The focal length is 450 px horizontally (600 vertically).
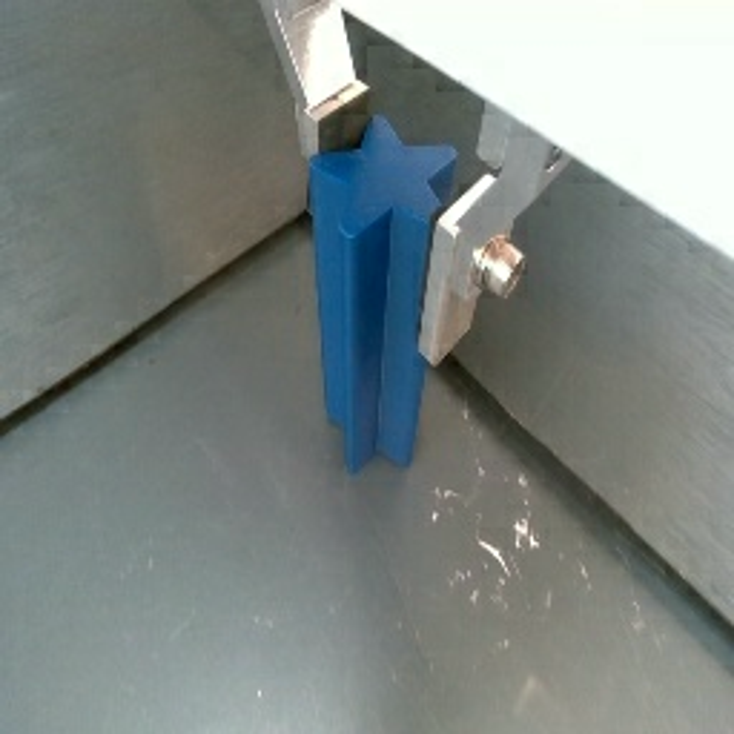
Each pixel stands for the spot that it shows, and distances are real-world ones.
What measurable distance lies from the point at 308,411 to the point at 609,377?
12.9cm

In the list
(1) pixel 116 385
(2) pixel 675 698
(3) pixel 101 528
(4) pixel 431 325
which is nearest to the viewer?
(4) pixel 431 325

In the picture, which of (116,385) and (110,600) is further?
(116,385)

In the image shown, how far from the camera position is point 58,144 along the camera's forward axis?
20.8cm

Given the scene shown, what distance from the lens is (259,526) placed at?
0.185 m

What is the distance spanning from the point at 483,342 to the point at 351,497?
0.080 metres

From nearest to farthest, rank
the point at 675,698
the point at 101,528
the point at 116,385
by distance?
the point at 675,698 < the point at 101,528 < the point at 116,385

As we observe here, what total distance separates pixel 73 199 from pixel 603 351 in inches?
9.58

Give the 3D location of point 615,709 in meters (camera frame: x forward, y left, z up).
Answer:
(0.151, -0.087, -0.087)

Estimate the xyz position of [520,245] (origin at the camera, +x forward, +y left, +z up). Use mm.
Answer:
(200, -73, 42)

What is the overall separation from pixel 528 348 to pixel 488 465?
4.2 cm

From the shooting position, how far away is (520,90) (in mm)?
74

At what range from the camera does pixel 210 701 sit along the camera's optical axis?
15.3 cm

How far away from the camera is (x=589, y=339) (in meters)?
0.182

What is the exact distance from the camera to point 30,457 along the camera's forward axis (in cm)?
20.1

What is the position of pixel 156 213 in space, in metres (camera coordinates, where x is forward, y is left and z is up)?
(0.232, 0.105, 0.061)

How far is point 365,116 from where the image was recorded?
0.458ft

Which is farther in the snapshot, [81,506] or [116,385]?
[116,385]

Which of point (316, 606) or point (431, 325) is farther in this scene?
point (316, 606)

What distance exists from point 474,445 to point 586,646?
7.1 cm

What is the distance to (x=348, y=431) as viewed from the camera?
6.91 inches

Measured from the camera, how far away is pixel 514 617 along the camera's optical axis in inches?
6.53

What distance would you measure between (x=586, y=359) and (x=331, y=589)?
12.3 cm
